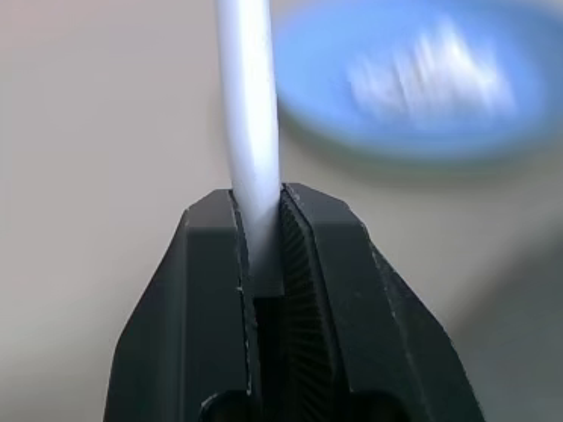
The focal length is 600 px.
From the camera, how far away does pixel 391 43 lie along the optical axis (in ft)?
1.345

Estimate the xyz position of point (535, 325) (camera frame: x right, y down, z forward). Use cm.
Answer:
(10.1, 4.6, 25.8)

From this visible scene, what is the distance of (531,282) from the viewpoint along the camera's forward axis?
273mm

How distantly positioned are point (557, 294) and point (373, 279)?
0.736ft

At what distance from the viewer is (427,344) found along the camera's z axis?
6.7cm

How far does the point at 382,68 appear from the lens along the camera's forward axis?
38.8 centimetres

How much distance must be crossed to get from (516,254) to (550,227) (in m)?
0.025

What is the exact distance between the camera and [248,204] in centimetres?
9.2

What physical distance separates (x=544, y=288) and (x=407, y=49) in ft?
0.639

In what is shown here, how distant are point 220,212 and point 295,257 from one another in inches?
0.49

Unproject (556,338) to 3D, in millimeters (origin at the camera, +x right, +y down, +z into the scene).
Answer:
(106, 49, 253)

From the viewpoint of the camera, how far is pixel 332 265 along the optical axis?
7.1 centimetres

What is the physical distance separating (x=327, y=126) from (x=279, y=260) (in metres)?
0.250

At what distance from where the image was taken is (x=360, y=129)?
0.331m

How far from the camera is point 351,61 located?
39.5cm

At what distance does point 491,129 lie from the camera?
331mm

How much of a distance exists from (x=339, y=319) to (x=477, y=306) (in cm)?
21.6

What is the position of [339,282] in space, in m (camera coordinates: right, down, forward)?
(0.006, 0.008, 0.070)
